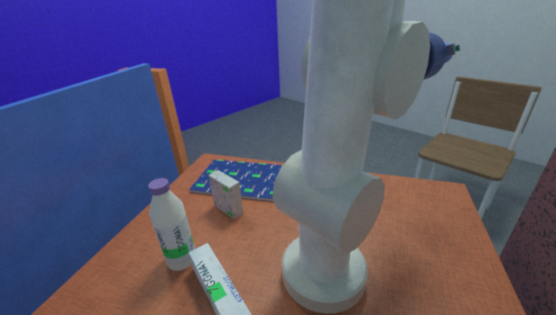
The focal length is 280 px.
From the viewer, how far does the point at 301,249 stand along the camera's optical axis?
434mm

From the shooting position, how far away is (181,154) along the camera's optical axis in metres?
2.21

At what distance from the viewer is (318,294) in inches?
16.44

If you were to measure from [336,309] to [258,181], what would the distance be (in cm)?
37.8

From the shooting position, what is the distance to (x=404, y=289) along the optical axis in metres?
0.46

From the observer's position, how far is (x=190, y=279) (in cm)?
49.0

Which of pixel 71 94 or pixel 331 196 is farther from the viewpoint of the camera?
pixel 71 94

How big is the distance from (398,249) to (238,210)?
1.100 feet

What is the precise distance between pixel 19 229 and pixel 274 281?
0.50m

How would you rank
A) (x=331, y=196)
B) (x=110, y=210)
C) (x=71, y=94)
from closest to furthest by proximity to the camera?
(x=331, y=196)
(x=71, y=94)
(x=110, y=210)

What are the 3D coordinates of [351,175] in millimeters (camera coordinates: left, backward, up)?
(-90, -343, -22)

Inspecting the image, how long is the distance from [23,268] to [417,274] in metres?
0.75

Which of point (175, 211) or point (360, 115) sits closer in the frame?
point (360, 115)

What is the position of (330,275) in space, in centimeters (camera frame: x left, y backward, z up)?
(-8.1, -42.4, -18.0)

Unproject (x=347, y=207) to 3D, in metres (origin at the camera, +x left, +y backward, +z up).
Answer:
(-0.082, -0.325, -0.058)

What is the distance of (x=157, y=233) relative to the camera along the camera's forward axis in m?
0.47

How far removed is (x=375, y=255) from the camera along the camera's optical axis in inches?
20.37

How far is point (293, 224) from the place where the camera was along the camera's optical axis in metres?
0.60

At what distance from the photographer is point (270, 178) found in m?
0.74

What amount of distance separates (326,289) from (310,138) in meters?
0.24

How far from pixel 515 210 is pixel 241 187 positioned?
2116 millimetres

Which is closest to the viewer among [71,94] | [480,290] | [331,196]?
[331,196]
